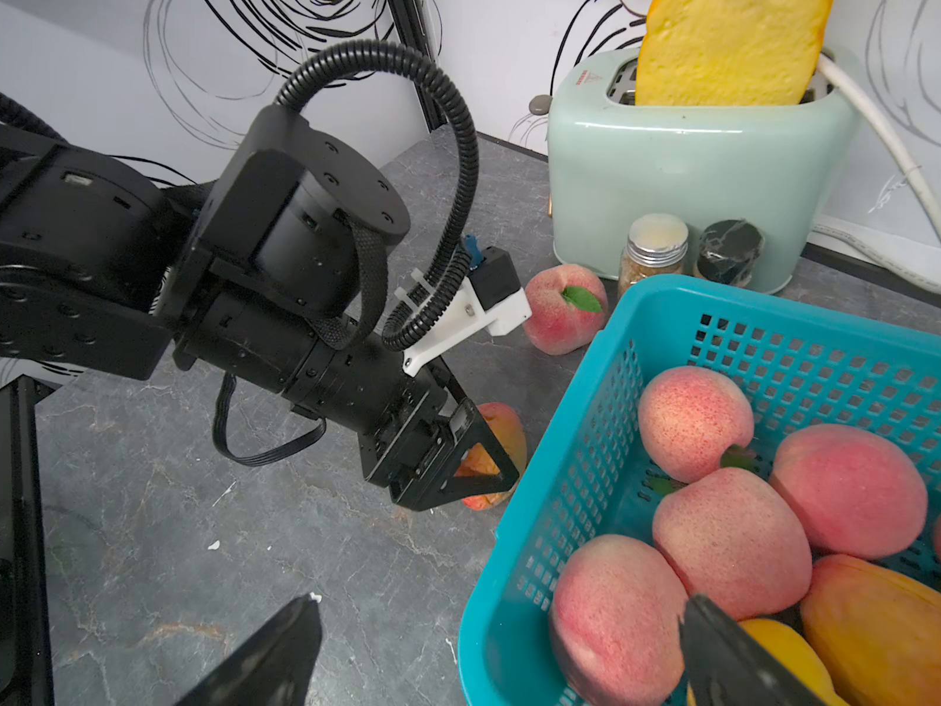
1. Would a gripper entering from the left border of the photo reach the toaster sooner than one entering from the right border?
no
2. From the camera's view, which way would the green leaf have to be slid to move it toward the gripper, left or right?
left
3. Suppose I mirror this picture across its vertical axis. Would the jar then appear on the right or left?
left
